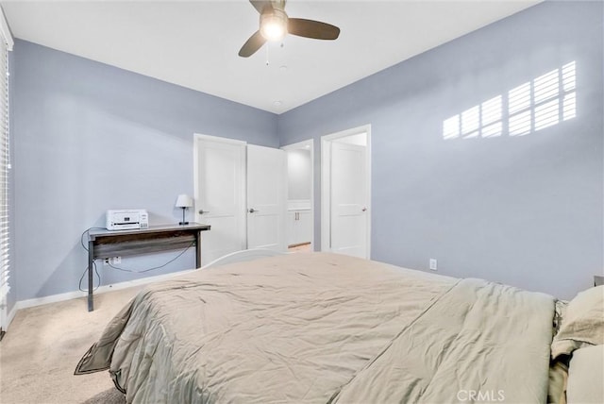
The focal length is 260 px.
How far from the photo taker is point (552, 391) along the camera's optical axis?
66 cm

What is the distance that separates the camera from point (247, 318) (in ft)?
3.32

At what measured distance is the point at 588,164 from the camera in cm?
194

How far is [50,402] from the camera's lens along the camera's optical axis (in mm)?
1430

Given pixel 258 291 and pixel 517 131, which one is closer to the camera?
pixel 258 291

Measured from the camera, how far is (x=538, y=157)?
215 cm

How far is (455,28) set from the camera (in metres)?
2.46

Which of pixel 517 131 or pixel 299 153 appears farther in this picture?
pixel 299 153

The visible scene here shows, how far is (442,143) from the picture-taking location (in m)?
2.72

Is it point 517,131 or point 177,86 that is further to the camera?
point 177,86

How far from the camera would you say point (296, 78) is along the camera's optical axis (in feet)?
11.2

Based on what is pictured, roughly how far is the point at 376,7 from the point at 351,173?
98.0 inches

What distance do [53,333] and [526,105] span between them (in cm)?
443

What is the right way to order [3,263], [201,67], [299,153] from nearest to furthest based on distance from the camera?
[3,263] → [201,67] → [299,153]

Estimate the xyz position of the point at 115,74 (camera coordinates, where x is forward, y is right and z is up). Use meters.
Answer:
(3.13, -2.28, 1.56)

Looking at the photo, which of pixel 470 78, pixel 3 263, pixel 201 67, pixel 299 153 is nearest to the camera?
pixel 3 263

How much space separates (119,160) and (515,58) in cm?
430

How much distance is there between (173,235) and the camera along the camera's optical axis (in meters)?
3.23

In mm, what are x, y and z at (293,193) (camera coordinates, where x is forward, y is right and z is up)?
(6273, -219, 196)

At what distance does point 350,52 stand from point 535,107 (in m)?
1.78

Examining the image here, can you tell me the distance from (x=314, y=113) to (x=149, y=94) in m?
2.35

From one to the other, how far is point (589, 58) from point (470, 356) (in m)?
2.56

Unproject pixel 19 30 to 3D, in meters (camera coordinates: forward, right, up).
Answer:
(2.46, -2.71, 1.64)
